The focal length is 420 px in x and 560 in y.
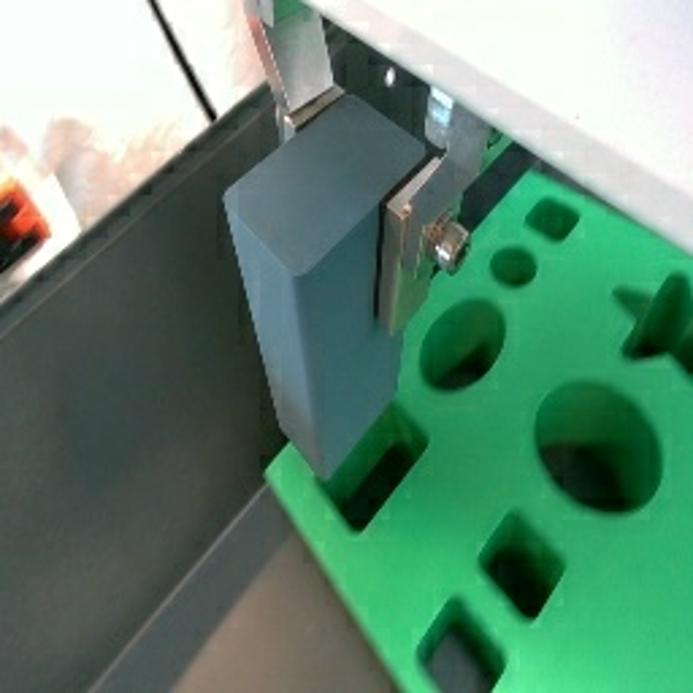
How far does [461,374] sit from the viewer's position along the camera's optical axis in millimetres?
273

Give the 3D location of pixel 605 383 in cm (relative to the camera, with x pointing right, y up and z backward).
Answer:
(13.0, -1.3, -20.4)

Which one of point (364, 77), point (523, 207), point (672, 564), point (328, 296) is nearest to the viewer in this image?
point (328, 296)

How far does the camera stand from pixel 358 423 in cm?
17.3

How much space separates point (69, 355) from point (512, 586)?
23.0 centimetres

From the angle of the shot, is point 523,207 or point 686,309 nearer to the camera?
point 686,309

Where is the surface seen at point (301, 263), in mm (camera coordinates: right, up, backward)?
(-9, 15, -105)

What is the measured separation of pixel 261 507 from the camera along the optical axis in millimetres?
263

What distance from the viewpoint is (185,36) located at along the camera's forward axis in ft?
0.93

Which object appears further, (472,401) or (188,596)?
(188,596)

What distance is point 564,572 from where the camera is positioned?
170mm

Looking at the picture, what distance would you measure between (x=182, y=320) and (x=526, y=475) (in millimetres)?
177

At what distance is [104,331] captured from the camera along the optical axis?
19.7 cm

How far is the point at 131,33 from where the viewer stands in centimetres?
25.1

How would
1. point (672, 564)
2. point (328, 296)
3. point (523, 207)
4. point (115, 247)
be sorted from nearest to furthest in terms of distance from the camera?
point (328, 296), point (672, 564), point (115, 247), point (523, 207)

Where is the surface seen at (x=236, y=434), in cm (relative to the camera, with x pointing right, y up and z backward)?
(-6.0, -3.9, -25.1)

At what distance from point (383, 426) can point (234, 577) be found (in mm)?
110

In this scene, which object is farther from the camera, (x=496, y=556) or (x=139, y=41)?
(x=139, y=41)

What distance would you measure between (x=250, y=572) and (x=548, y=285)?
0.21 metres

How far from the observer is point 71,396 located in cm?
19.5

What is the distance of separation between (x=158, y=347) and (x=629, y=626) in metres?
0.22

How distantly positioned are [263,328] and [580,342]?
0.17 m

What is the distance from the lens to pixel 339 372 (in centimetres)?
14.1
